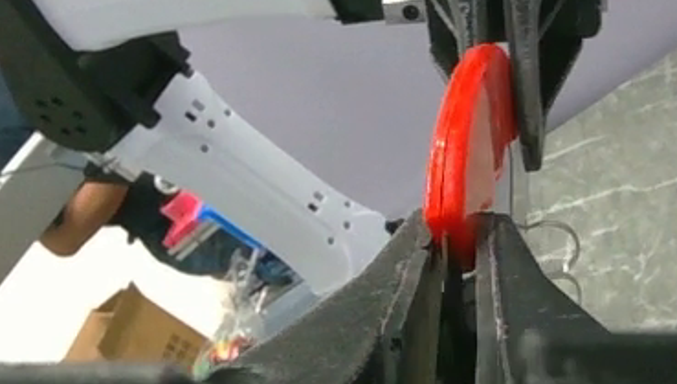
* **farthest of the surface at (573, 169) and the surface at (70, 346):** the surface at (70, 346)
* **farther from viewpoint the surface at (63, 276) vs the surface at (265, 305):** the surface at (63, 276)
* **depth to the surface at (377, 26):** 820 mm
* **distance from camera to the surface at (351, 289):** 106 mm
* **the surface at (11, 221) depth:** 1075 mm
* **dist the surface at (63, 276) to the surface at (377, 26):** 2700 mm
